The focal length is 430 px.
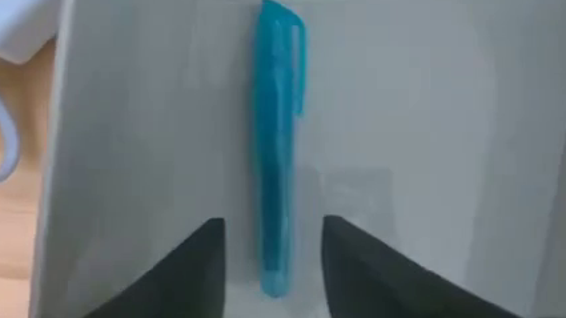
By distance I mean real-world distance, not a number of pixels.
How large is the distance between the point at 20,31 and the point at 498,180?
14.9 centimetres

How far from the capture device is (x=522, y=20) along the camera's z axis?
0.470ft

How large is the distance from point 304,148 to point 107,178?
0.242 feet

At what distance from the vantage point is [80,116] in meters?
0.061

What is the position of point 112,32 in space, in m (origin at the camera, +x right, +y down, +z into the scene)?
(-0.029, -0.021, 0.070)

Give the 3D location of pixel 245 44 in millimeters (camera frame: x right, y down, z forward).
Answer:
(-12, -36, 135)

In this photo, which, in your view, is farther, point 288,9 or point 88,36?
point 288,9

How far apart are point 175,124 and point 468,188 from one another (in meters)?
0.096

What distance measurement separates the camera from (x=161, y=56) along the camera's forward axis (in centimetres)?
10.3

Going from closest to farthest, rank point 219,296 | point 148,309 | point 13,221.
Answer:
point 148,309, point 219,296, point 13,221

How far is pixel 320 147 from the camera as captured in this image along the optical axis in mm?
139

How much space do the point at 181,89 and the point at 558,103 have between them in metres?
0.119

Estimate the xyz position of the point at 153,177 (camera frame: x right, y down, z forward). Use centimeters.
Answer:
(-3.5, 0.5, 11.3)

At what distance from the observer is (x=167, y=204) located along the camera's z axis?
13.2 centimetres

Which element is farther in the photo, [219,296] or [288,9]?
[288,9]

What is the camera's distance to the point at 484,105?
144mm

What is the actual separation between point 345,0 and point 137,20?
0.252ft

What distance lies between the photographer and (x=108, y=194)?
7.8 cm

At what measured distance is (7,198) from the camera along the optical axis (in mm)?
130

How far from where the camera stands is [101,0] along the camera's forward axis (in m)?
0.063

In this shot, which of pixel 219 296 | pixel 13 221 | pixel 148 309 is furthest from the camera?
pixel 13 221

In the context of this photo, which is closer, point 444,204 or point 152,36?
point 152,36
